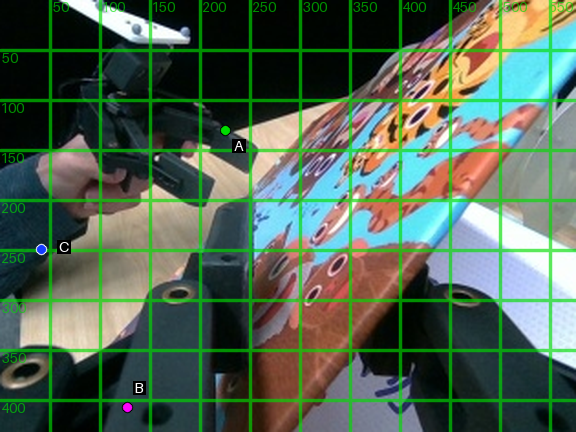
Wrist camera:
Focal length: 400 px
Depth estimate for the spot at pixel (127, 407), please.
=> roughly 1.9 inches
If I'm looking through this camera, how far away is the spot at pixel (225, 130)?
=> roughly 12.8 inches
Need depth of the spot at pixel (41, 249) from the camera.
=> roughly 12.9 inches
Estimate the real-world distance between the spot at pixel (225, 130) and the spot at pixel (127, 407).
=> roughly 11.6 inches
